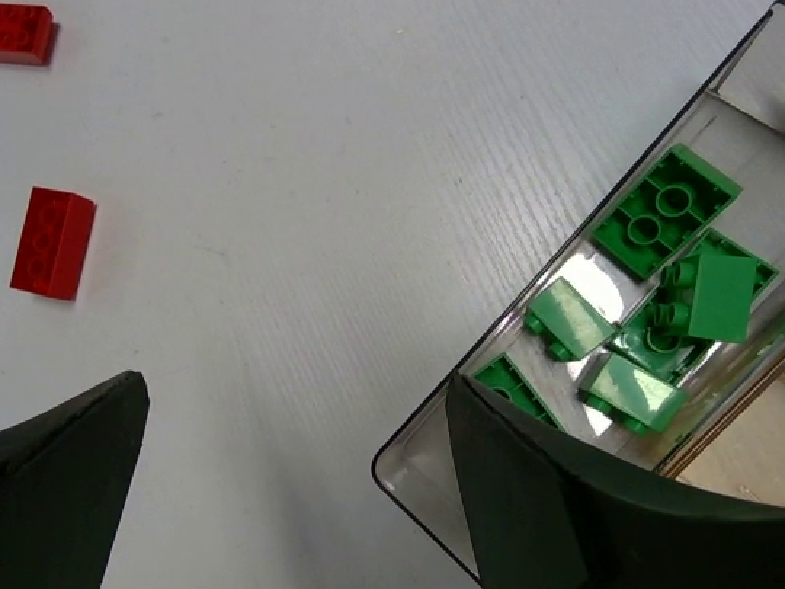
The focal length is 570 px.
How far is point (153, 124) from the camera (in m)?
0.35
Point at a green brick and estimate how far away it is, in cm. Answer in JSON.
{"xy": [618, 389], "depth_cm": 22.9}
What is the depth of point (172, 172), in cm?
34.1
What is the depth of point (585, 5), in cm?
27.6
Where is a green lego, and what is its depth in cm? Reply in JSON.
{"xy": [683, 192], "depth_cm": 23.8}
